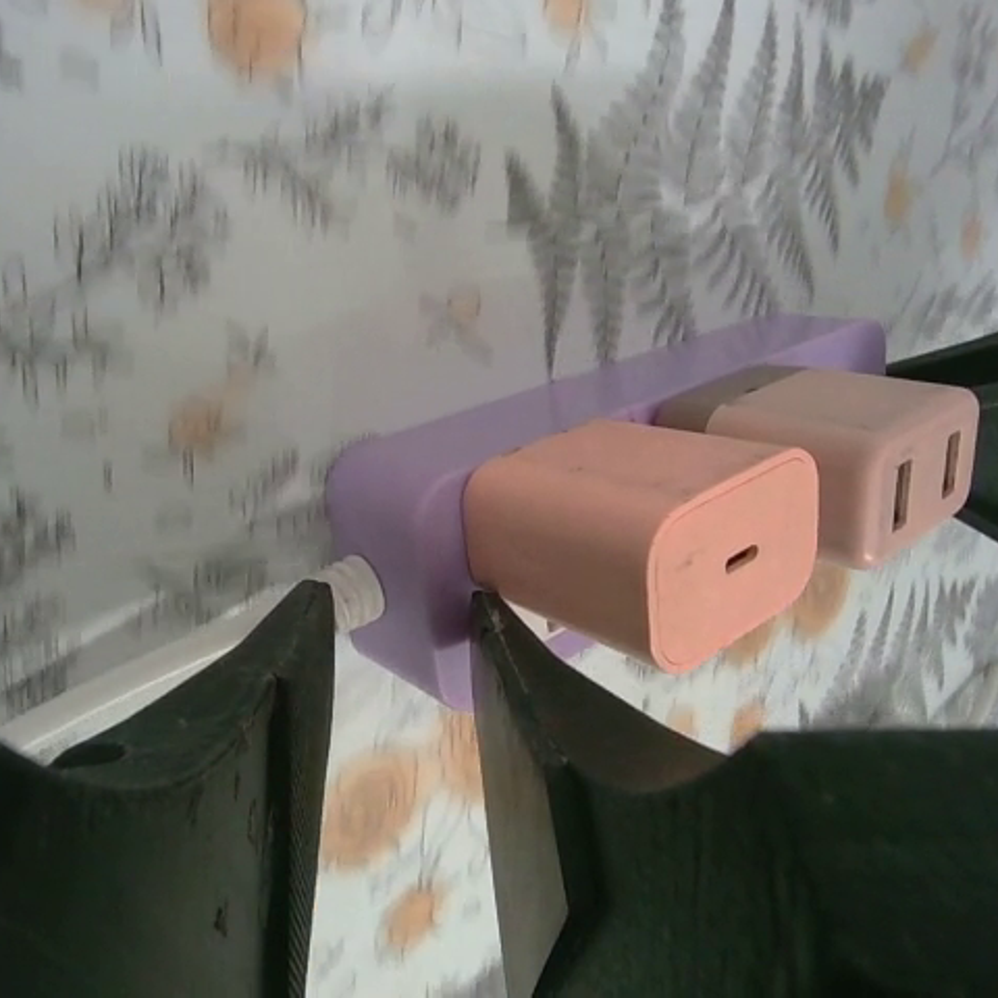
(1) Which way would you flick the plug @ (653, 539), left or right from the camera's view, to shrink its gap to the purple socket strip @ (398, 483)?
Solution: left
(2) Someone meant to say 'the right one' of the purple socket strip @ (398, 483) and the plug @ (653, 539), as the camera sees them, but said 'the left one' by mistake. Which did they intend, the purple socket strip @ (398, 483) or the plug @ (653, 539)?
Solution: the plug
